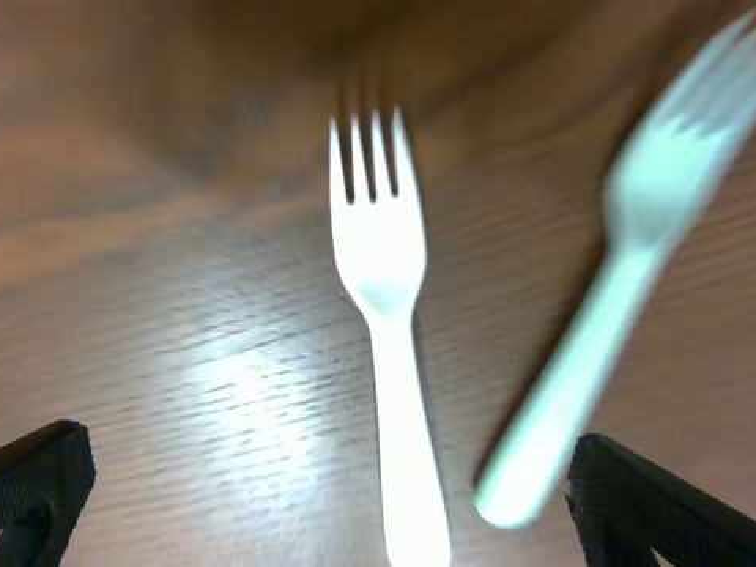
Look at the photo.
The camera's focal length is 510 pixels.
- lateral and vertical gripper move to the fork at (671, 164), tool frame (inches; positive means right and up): 3.6, 1.7
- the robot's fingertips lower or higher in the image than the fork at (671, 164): lower
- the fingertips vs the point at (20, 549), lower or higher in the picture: higher
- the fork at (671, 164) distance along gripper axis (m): 0.064
